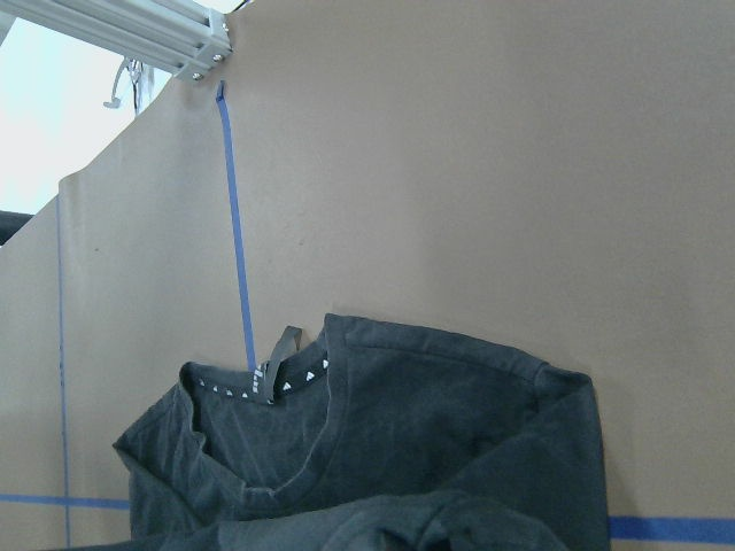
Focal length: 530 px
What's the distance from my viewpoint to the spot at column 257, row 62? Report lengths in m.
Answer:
0.436 meters.
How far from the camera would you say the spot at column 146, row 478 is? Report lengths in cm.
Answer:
49.3 centimeters.
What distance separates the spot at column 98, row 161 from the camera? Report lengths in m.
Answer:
0.646 meters.
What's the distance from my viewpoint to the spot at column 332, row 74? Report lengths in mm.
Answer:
376 millimeters.
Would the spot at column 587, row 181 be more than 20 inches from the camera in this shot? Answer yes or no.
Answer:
No.
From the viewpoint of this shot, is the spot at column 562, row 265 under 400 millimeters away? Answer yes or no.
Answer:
Yes.
